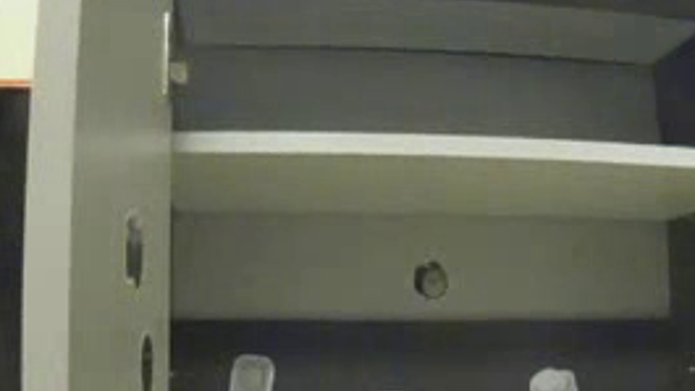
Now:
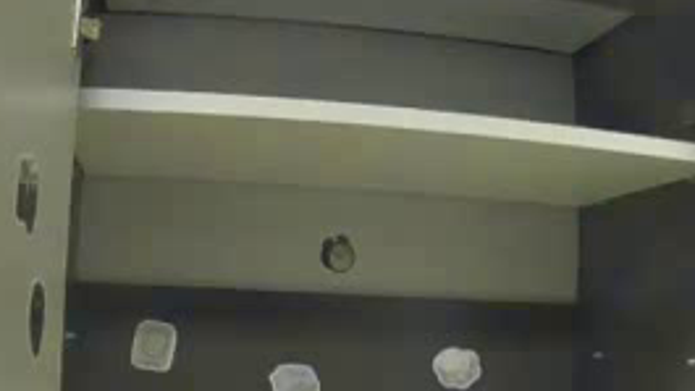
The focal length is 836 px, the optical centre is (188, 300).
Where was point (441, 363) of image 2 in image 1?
[538, 385]
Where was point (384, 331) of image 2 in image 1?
[477, 355]
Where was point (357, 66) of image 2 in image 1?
[439, 91]
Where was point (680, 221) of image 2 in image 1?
out of view
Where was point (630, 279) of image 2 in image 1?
out of view
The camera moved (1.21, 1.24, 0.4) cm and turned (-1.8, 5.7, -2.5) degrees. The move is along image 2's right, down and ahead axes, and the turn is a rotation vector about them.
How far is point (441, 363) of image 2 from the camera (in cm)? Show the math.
Same point in image 1: (538, 385)
Lens distortion: too large to triangulate
Estimated depth ≈ 74.9 cm
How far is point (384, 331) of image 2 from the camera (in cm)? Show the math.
Same point in image 1: (477, 355)
Lens distortion: too large to triangulate
Estimated depth ≈ 74.7 cm
